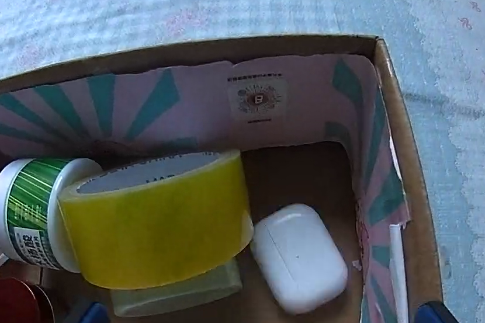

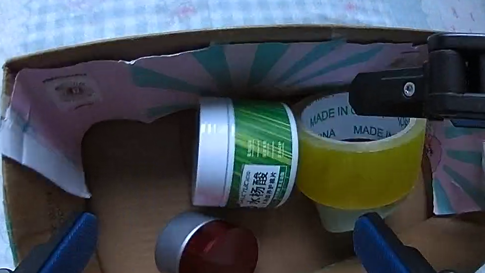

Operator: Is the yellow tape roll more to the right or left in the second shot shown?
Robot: right
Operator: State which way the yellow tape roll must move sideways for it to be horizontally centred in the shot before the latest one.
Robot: right
